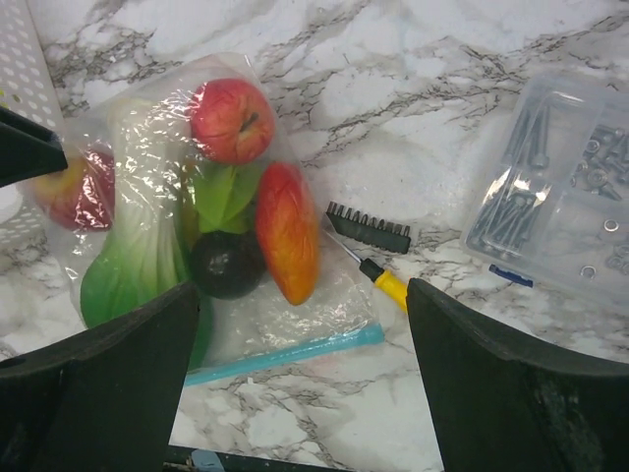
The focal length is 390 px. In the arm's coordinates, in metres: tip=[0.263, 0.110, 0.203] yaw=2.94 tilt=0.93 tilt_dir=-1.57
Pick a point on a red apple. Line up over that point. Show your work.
Red apple: at (232, 122)
Where the gripper would land: (367, 267)
Gap right in the picture ≈ -0.088 m
Gap up in the picture ≈ 0.110 m
Picture right, in the arm's axes = (cos(yaw), sin(yaw)) = (cos(2.94), sin(2.94)) = (-0.980, 0.200)
Picture up, in the arm's axes = (-sin(yaw), cos(yaw)) = (-0.200, -0.980)
Move = gap right × picture right + gap up × picture up = -0.088 × (-0.980, 0.200) + 0.110 × (-0.200, -0.980) = (0.064, -0.125) m
New position = tip + move = (0.263, 0.110) + (0.064, -0.125) = (0.327, -0.015) m
Distance to move = √(0.064² + (-0.125)²) = 0.140 m
Lined up before moving (within 0.02 m)? 0.140 ≥ 0.02, so no
